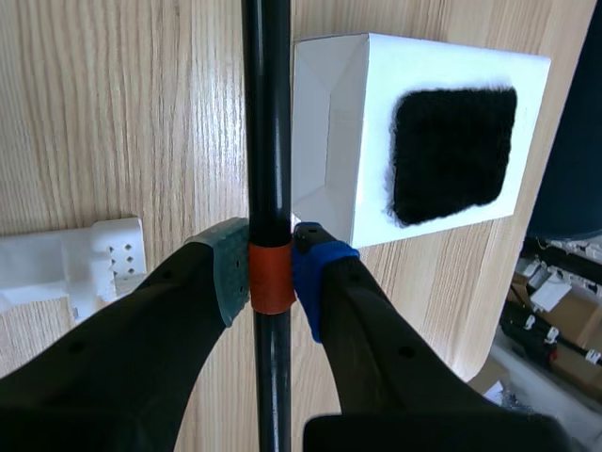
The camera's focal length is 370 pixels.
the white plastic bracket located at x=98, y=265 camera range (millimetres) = 195
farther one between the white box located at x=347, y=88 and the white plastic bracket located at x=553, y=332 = white plastic bracket
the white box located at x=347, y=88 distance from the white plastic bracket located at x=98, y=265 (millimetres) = 162
